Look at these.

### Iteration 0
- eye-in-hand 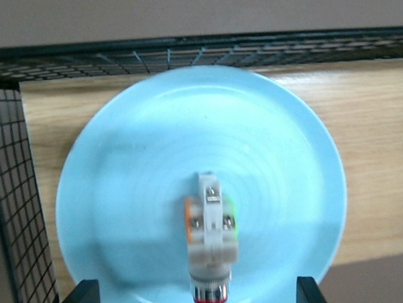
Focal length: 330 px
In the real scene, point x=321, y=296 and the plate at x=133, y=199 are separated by 0.135 m, point to point.
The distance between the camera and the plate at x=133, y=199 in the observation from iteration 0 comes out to 0.221 m.

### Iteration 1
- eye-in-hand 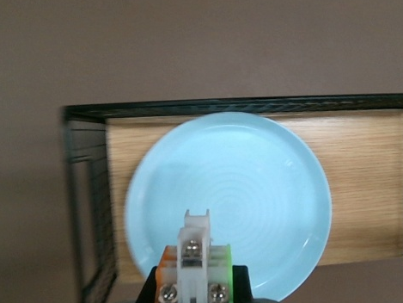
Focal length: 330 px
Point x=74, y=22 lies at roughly 0.446 m from the camera.
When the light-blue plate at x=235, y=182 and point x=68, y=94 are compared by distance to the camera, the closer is the light-blue plate at x=235, y=182.
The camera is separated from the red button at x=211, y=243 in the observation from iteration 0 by 0.195 m.
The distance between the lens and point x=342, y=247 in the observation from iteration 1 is 0.323 m.
